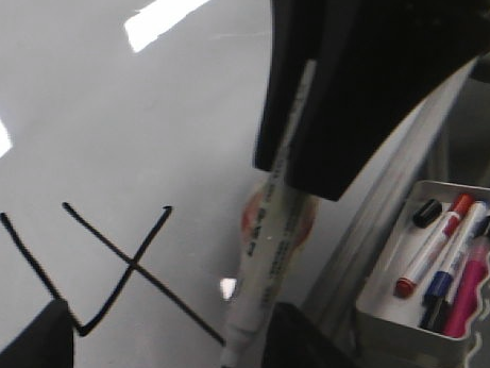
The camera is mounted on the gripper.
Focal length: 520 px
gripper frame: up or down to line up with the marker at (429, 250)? Down
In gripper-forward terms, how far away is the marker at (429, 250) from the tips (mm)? Around 338 mm
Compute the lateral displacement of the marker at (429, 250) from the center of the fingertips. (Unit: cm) 24.6 cm right
